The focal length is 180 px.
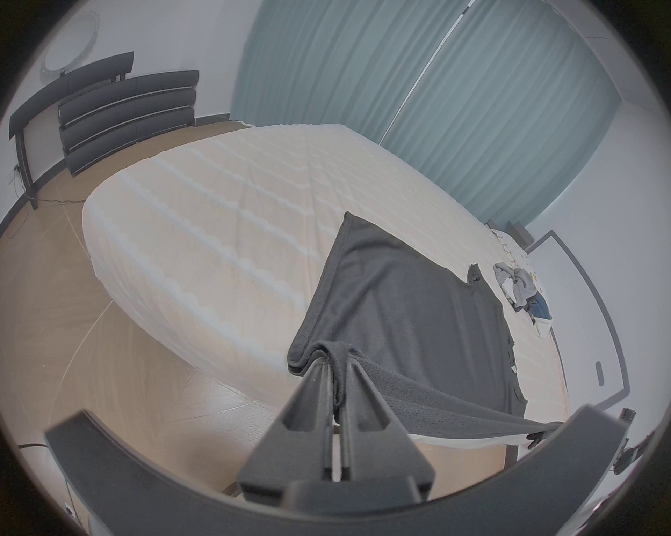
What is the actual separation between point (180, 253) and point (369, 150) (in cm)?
103.6

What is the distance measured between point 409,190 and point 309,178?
0.494m

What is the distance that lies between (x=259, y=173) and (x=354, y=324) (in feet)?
1.152

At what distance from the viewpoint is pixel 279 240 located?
0.258m

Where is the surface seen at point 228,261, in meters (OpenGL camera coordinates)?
(-0.131, 0.008, -0.205)

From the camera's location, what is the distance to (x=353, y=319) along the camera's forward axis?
8.96 inches

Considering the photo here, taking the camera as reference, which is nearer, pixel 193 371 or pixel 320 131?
pixel 193 371

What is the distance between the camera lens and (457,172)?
1291 millimetres

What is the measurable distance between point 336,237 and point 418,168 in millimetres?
1558

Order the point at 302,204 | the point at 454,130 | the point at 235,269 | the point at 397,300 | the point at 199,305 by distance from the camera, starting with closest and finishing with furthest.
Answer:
the point at 199,305
the point at 235,269
the point at 397,300
the point at 302,204
the point at 454,130

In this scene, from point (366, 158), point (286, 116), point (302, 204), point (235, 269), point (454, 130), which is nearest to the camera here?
point (235, 269)

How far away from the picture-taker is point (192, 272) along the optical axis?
0.584ft

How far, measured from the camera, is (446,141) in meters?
1.162

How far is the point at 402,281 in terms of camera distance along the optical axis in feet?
1.029

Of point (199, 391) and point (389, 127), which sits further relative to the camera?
point (389, 127)

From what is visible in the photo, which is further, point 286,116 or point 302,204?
point 286,116

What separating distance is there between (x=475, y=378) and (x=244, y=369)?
0.389 metres

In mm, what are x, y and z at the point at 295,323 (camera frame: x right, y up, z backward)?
(-44, -64, -200)

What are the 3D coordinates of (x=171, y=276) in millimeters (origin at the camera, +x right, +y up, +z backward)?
(-186, -10, -165)

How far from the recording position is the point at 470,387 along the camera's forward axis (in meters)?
0.238

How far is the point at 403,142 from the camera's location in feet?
4.238

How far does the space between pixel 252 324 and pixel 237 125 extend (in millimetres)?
2427

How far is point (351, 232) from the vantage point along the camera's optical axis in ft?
1.081
